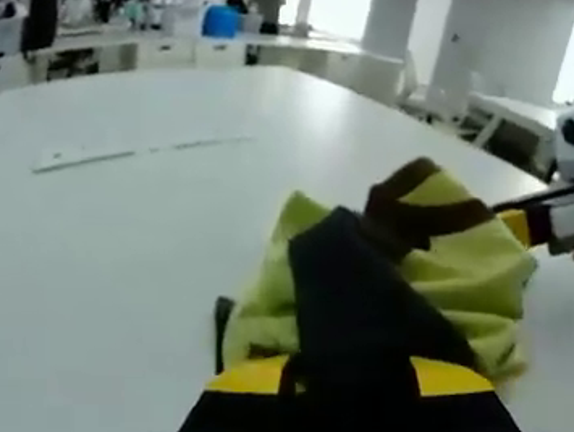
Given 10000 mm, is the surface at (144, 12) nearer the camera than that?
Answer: Yes
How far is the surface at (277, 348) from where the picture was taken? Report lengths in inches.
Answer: 5.6 in.
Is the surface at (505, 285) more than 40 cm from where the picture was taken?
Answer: No
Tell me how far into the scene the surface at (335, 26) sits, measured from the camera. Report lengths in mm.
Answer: Roughly 4795 mm.
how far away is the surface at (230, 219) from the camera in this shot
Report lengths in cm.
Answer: 29.2 cm from the camera.
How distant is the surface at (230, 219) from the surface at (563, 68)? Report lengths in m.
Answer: Approximately 4.489 m.
